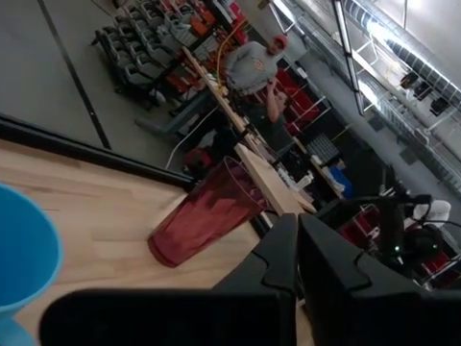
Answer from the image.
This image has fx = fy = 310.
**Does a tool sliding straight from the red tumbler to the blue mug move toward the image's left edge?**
Yes.

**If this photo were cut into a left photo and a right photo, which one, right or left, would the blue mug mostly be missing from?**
Right.

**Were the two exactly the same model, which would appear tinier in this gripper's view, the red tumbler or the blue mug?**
The red tumbler.

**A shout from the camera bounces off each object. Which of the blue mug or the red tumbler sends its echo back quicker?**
The blue mug.

